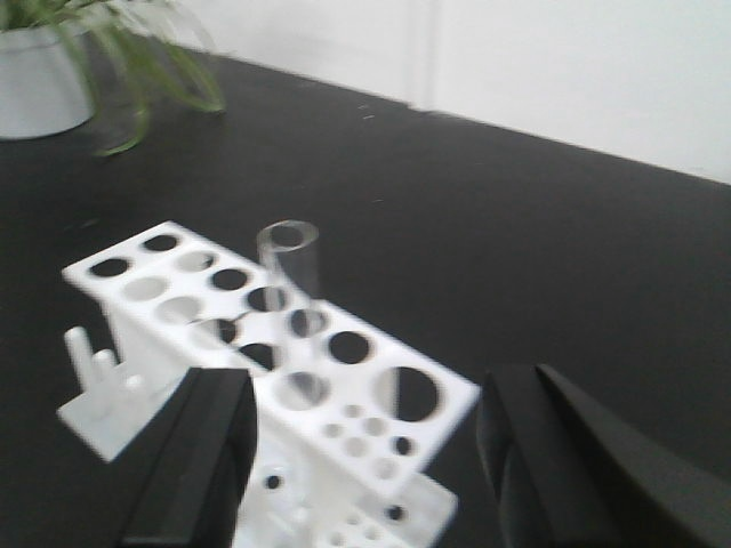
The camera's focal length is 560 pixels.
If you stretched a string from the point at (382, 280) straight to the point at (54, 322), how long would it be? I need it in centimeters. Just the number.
25.1
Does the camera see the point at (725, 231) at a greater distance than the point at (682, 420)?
Yes
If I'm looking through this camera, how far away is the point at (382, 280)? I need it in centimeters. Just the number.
47.3
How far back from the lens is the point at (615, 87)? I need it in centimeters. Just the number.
65.6
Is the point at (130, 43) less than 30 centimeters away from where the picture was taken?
No
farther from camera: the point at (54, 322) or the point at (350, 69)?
point at (350, 69)
